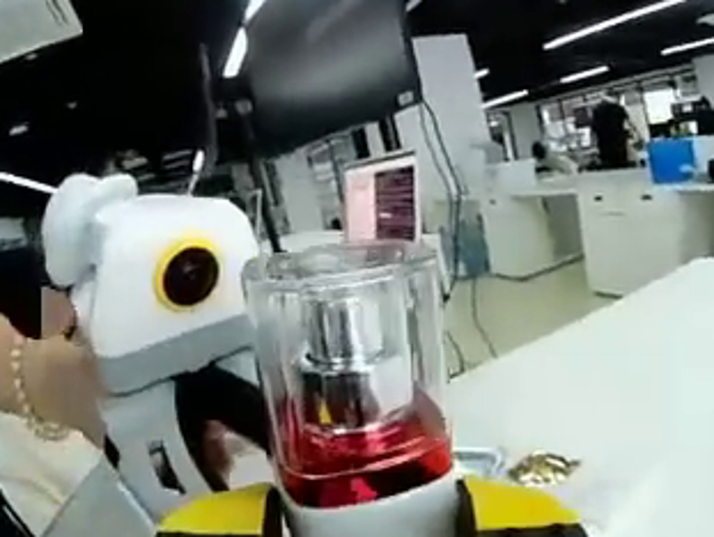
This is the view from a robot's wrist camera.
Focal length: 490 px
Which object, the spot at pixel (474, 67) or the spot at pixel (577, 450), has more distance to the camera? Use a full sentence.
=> For the spot at pixel (474, 67) versus the spot at pixel (577, 450), the deeper object is the spot at pixel (474, 67).
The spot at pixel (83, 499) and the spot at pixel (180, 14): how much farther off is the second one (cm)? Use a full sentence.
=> The extra depth of the spot at pixel (180, 14) over the spot at pixel (83, 499) is 278 cm.
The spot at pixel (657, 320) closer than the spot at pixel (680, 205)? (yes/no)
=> Yes.
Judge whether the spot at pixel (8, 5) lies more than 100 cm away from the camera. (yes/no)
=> Yes.
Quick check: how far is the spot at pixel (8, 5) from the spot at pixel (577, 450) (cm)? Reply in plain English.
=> Straight-line distance, the spot at pixel (8, 5) to the spot at pixel (577, 450): 311 cm.
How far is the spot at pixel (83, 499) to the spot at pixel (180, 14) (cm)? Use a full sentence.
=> The segment joining the spot at pixel (83, 499) and the spot at pixel (180, 14) has a length of 364 cm.
